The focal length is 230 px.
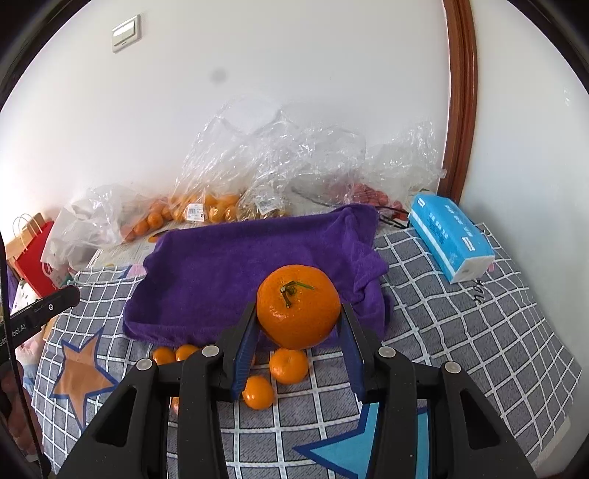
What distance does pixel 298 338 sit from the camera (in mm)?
94

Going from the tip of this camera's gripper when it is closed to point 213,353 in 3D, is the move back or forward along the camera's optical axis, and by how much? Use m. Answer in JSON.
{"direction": "back", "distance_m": 0.058}

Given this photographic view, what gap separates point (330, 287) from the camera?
0.345 ft

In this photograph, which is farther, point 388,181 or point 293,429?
point 388,181

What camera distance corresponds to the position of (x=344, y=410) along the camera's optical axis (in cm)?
18.2

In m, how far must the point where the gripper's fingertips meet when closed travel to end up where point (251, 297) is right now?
0.18

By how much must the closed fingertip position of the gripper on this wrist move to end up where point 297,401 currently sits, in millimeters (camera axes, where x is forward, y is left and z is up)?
(64, 3, -116)

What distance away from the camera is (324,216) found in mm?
377

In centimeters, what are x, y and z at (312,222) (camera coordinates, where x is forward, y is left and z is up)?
(37.8, -2.3, 4.7)

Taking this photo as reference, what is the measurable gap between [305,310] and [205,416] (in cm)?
6.0

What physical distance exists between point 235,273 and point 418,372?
11.90 inches

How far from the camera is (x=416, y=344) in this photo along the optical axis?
0.21 metres

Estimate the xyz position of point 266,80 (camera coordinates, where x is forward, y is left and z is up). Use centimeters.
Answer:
(37.3, 6.6, 35.2)

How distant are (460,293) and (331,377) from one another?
8.66 inches

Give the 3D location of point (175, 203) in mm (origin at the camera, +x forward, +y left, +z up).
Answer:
(449, 278, 106)

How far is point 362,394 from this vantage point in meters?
0.06

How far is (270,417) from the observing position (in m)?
0.18

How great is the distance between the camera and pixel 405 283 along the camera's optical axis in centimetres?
29.6

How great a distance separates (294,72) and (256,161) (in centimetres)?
21.4

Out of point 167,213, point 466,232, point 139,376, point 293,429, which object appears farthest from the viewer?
point 167,213

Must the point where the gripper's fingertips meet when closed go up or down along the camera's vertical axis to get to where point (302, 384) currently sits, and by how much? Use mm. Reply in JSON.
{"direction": "down", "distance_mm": 104}

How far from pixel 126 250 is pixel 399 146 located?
25.34 inches

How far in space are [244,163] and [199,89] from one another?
0.688ft

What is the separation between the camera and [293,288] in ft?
0.33

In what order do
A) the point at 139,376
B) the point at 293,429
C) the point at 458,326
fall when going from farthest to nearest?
the point at 458,326 → the point at 293,429 → the point at 139,376

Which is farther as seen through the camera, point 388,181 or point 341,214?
point 388,181

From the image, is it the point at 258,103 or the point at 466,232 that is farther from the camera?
the point at 258,103
